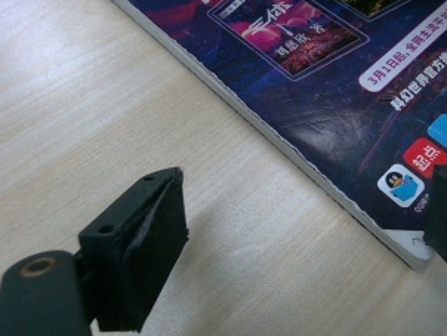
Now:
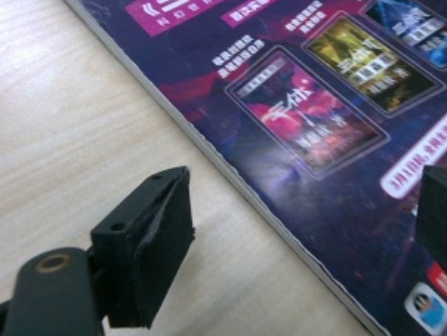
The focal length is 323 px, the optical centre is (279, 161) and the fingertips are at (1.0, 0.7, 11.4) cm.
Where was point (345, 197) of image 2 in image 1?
[322, 94]
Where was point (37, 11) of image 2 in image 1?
out of view
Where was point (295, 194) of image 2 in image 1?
[271, 93]
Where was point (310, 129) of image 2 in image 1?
[288, 38]
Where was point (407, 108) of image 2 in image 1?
[389, 11]
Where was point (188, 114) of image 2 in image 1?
[173, 35]
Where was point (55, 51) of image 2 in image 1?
out of view
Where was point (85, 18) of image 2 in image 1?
out of view
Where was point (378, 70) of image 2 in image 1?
out of view
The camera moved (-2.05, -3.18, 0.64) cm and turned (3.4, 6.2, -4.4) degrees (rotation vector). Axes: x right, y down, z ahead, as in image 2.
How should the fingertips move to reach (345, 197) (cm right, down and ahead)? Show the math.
In image 1: (322, 94)
Lens distortion: small
Corrected for the turn = (322, 94) rotated by (-3.4, -6.2, 4.4) degrees = (291, 116)
Parallax in y = 116 − 197 = -81 px
Pixels from centre = 116 − 161 = -45 px
Depth = (focal length × move down − pixels from centre × move ahead) ÷ parallax = (323 × (-3.18) − (-45) × 0.64) ÷ (-81) = (-1027.14 − (-28.8)) ÷ (-81) = -998.34 ÷ (-81) = 12.3 cm
Right of the camera = (x − centre x) × depth ÷ focal length = (345 − 279) × 12.3 ÷ 323 = 2.5 cm
Down from the camera = (y − centre y) × depth ÷ focal length = (197 − 161) × 12.3 ÷ 323 = 1.4 cm
From the fingertips = (right, down, depth) − fingertips = (2.5, 1.4, 12.3) − (1.0, 0.7, 11.4) = (1.5, 0.7, 0.9) cm
If I closed now, would that point be between the fingertips? maybe
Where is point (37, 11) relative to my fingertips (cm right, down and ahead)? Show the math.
In image 1: out of view, so can't triangulate
Estimated depth ≈ 16.1 cm
Right of the camera ≈ -12.2 cm
Down from the camera ≈ -7.6 cm
From the fingertips = (right, down, depth) − fingertips = (-12.2, -7.6, 16.1) − (1.0, 0.7, 11.4) = (-13.2, -8.3, 4.7) cm
If I closed now, would that point be between the fingertips? no
